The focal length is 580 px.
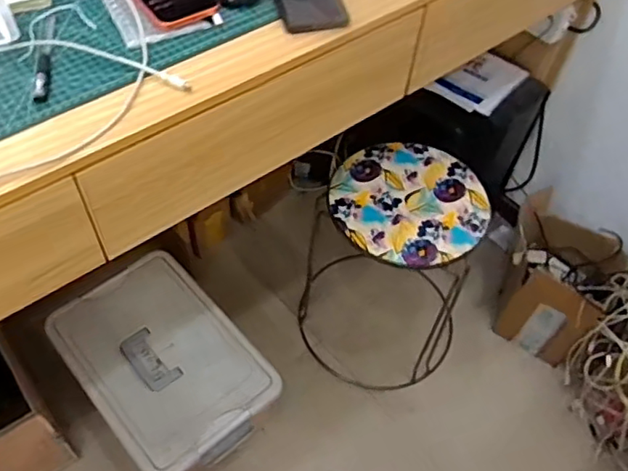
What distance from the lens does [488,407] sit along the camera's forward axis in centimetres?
117.7

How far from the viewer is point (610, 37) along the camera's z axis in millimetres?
1242

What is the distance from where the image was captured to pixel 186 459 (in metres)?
0.94

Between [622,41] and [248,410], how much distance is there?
3.432 ft

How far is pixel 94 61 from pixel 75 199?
154 millimetres

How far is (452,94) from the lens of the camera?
1170 mm

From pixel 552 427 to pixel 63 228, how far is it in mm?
1010

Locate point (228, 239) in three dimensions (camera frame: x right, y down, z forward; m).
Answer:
(-0.208, 0.010, 1.389)

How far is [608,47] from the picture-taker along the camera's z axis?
49.37 inches

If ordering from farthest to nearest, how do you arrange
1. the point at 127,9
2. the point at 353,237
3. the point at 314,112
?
the point at 353,237 → the point at 314,112 → the point at 127,9

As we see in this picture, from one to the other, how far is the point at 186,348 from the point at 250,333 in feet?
0.88

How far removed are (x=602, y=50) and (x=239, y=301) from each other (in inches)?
37.79

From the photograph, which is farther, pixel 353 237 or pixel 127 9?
pixel 353 237

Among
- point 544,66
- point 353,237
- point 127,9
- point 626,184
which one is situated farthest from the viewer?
point 626,184

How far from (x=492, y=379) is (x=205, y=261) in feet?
2.26

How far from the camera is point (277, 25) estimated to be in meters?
0.68

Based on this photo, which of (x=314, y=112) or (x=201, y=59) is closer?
(x=201, y=59)

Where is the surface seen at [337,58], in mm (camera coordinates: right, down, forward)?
(28, -215, 719)

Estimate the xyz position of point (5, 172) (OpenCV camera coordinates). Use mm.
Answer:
(-286, -58, 530)

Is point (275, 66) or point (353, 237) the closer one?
point (275, 66)

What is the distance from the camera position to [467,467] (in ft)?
3.66

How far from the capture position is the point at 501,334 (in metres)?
1.32

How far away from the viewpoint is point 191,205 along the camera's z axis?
2.233ft
